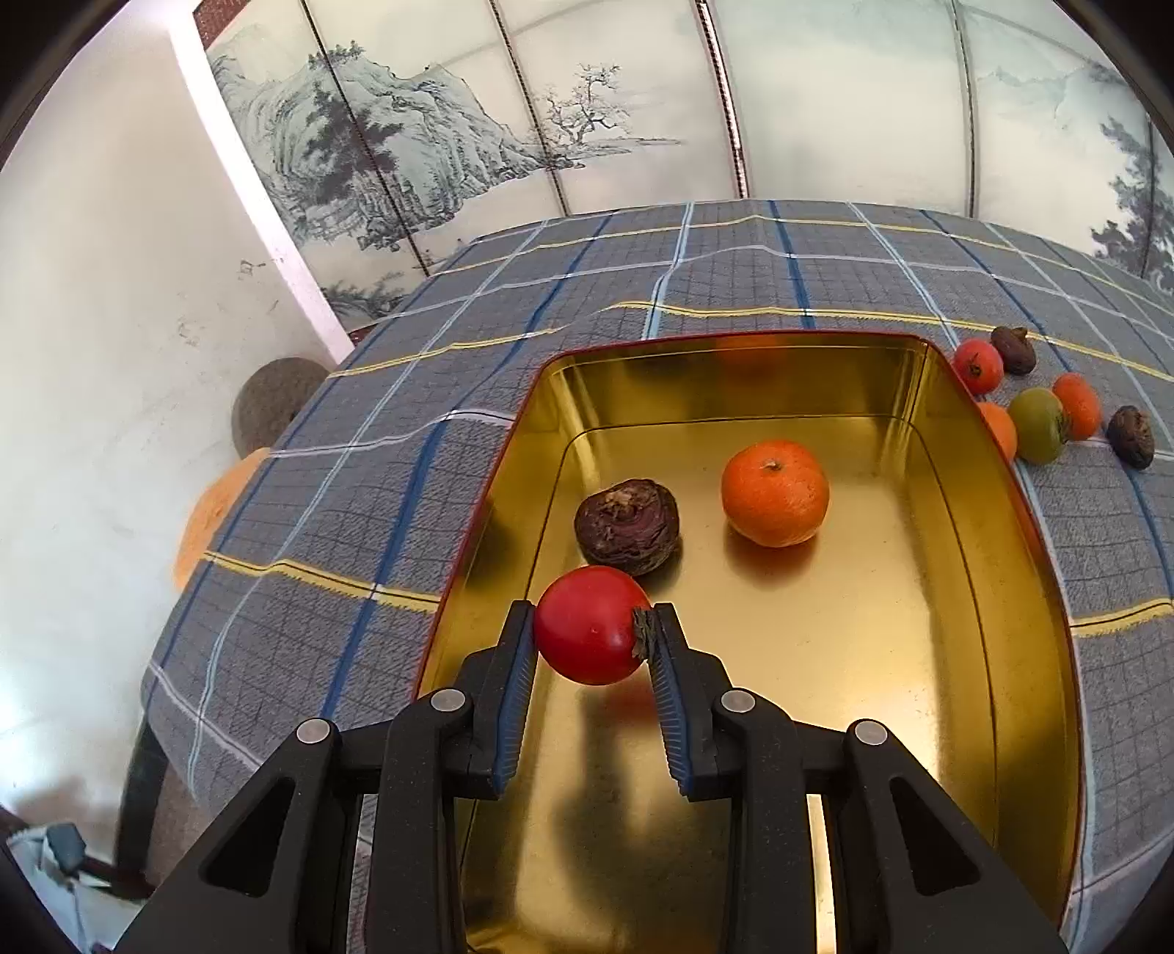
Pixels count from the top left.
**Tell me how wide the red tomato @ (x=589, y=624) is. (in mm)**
Probably around 26 mm.

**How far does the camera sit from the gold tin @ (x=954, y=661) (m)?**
About 0.111 m from the camera.

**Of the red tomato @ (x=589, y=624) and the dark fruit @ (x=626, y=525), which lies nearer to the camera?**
The red tomato is in front.

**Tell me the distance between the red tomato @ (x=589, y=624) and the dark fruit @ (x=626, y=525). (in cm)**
About 5.5 cm, straight-line.

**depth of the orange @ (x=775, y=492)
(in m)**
Depth: 0.142 m.

